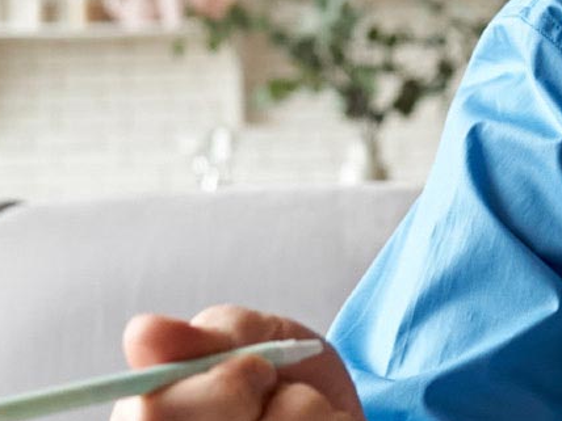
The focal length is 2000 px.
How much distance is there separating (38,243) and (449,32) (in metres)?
6.27

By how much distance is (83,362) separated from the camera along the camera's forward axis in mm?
1481

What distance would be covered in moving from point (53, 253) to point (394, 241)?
0.53m

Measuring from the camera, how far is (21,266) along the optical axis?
1.51 metres

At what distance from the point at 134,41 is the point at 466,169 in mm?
6924

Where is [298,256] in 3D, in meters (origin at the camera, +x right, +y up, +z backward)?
(0.01, -0.03, -1.47)

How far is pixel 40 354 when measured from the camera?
1.48 meters

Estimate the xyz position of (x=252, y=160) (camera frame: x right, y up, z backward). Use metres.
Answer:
(-0.11, 0.19, -7.84)

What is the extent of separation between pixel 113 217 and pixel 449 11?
6.34 metres

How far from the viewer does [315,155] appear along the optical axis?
784cm

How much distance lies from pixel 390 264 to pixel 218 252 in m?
0.48

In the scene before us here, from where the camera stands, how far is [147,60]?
25.8ft

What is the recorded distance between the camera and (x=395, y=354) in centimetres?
97

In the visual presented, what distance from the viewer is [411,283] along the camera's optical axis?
3.23 feet

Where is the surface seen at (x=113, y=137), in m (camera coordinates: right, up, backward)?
(-0.66, 0.29, -7.89)

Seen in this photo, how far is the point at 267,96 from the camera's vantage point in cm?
531

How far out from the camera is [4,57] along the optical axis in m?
7.93
